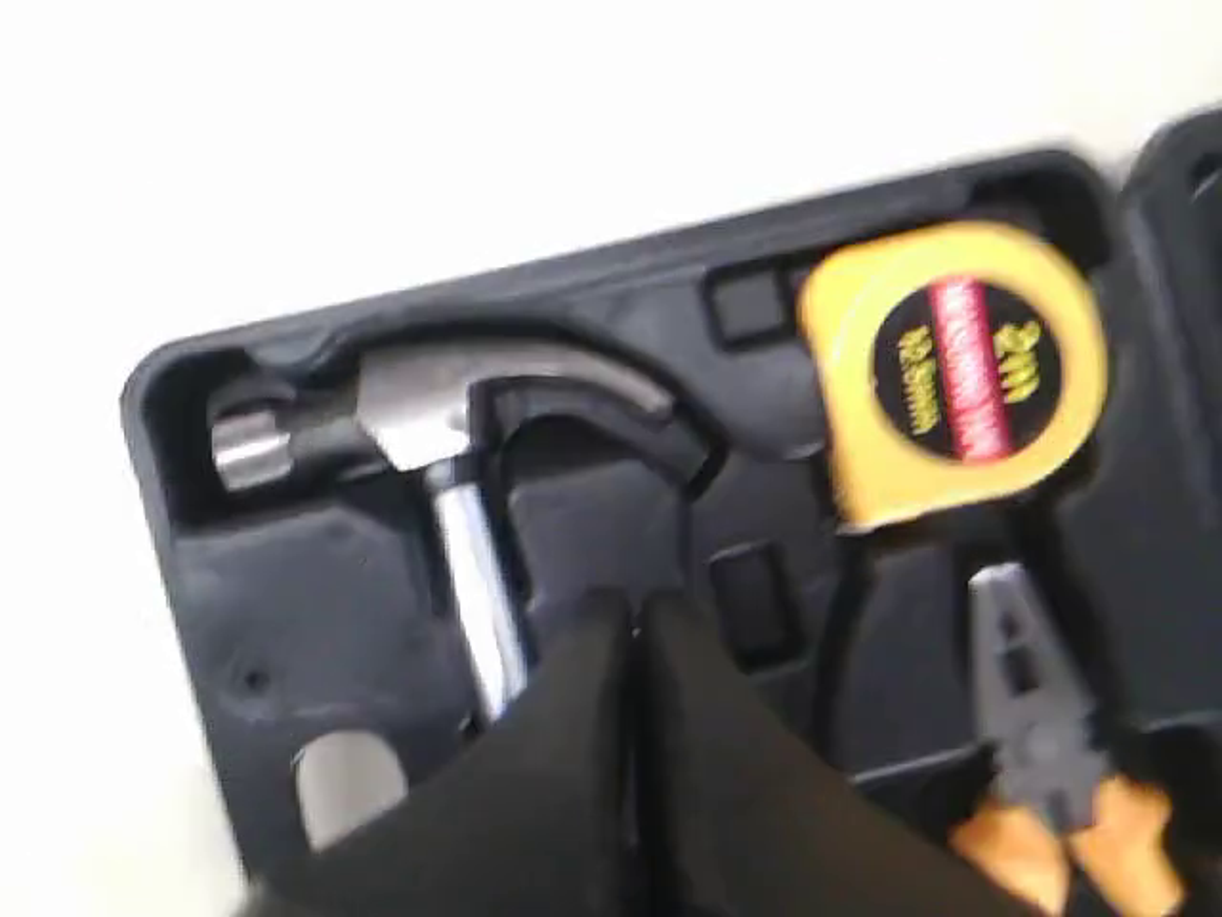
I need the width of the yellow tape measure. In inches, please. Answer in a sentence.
I'd put it at 2.3 in.
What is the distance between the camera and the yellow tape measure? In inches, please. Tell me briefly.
7.4 in, roughly.
